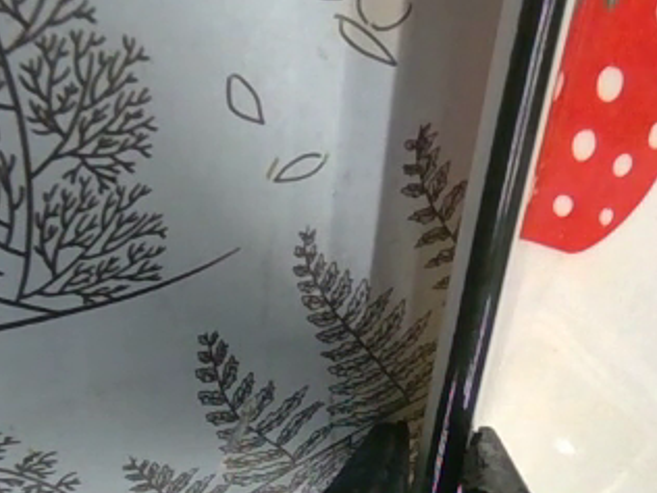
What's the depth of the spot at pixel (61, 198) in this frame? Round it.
9cm
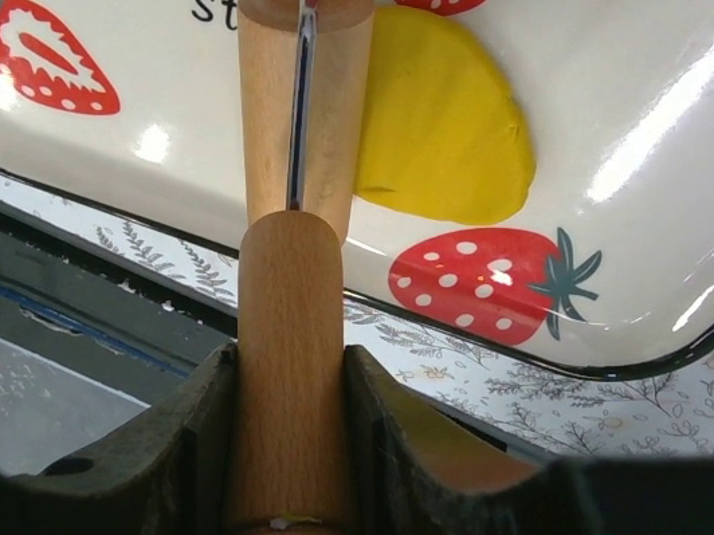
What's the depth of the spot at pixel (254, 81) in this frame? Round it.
17cm
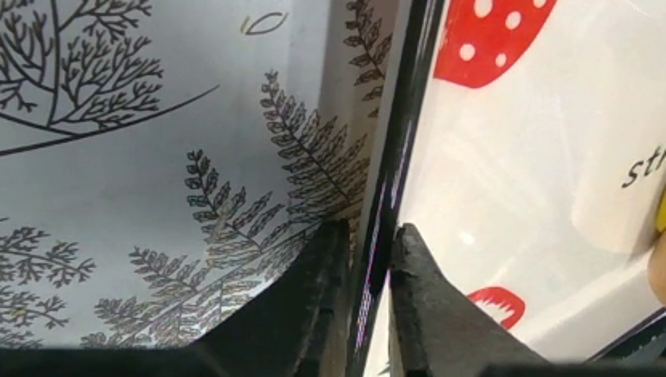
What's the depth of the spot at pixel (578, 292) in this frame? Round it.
27cm
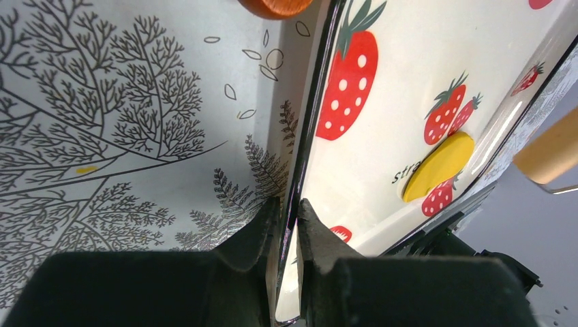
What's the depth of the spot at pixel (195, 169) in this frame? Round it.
11cm
